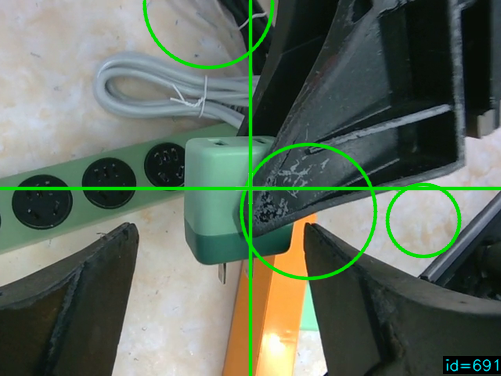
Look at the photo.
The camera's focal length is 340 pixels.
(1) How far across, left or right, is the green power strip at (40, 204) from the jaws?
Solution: With respect to the gripper tips, the lateral displacement of the green power strip at (40, 204) is 11.9 centimeters left.
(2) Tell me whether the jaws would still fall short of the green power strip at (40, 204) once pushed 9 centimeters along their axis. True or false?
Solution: False
